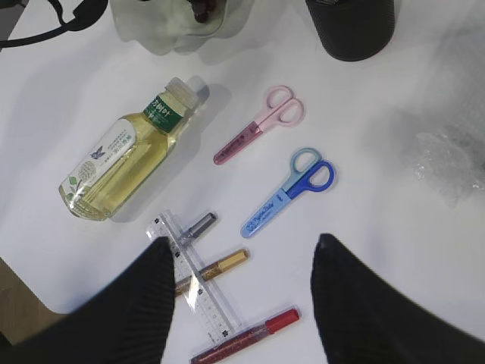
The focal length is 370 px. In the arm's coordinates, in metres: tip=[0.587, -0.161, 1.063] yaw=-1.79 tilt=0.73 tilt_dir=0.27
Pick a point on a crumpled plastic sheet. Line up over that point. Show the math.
Crumpled plastic sheet: pixel (447, 164)
Where the gripper would land: (342, 242)
Gap right in the picture ≈ 0.100 m
Gap up in the picture ≈ 0.071 m
Picture right, in the arm's axes = (cos(yaw), sin(yaw)) = (cos(-1.79), sin(-1.79)) = (-0.217, -0.976)
Picture up, in the arm's axes = (-sin(yaw), cos(yaw)) = (0.976, -0.217)
Move = gap right × picture right + gap up × picture up = 0.100 × (-0.217, -0.976) + 0.071 × (0.976, -0.217) = (0.048, -0.113) m
Goal = tip + move = (0.587, -0.161) + (0.048, -0.113) = (0.635, -0.274) m
Length of the move = √(0.048² + (-0.113)²) = 0.123 m
Already lined up (within 0.02 m)? 0.123 ≥ 0.02, so no
